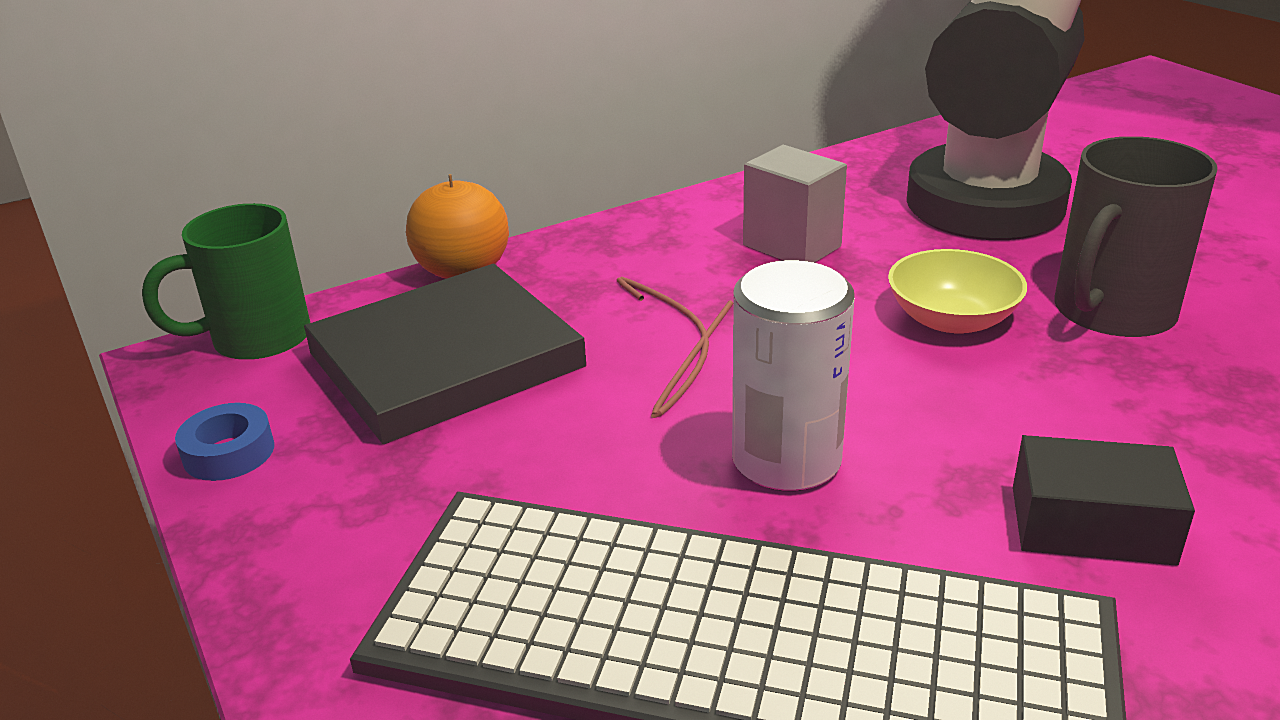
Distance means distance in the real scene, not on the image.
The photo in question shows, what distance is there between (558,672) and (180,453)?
0.302 metres

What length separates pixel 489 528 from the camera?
620 mm

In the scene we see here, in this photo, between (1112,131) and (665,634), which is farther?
(1112,131)

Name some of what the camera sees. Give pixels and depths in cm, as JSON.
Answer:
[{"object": "box", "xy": [1101, 500], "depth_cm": 58.7}, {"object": "bowl", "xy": [956, 289], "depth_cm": 83.8}]

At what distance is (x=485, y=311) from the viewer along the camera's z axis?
31.54 inches

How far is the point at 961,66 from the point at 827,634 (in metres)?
0.499

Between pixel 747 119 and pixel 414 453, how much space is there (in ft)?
2.346

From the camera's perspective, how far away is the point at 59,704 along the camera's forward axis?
1.452 metres

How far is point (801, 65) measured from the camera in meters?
1.287

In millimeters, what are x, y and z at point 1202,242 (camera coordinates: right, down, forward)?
(447, -93, 899)

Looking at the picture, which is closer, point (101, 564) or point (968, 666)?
point (968, 666)

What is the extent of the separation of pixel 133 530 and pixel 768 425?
140.3 centimetres

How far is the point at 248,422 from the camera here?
27.89 inches

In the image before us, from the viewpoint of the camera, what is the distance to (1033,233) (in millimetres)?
912

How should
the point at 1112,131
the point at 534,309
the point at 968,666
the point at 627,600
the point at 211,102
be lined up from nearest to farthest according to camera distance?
1. the point at 968,666
2. the point at 627,600
3. the point at 534,309
4. the point at 211,102
5. the point at 1112,131

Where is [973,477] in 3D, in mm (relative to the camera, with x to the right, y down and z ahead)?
(197, 69, 667)

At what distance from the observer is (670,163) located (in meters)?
1.257

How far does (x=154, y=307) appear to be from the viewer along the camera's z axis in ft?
2.544
